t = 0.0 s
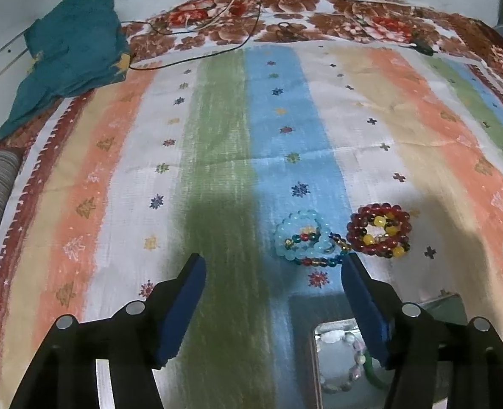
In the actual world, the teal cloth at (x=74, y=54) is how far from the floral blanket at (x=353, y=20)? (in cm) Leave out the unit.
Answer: 86.7
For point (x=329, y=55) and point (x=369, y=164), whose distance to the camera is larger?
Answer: point (x=329, y=55)
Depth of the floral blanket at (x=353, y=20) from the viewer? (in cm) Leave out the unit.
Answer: 63.2
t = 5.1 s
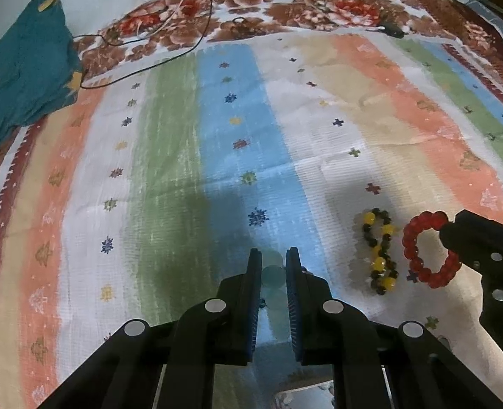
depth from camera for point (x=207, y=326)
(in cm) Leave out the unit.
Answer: 7.0
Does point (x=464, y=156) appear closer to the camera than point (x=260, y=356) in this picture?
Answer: No
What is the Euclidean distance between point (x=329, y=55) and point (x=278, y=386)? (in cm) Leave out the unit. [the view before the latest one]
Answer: 65.2
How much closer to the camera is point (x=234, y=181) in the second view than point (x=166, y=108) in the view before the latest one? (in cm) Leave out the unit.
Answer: 13.3
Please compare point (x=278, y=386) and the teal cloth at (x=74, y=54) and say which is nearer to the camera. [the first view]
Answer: point (x=278, y=386)
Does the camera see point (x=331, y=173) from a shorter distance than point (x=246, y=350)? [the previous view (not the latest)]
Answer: No
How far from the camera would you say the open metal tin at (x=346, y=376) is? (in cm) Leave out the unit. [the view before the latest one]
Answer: 19.3
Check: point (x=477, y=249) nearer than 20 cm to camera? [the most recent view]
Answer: Yes
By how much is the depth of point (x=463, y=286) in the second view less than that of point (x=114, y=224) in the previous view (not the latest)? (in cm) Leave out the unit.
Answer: 10.9
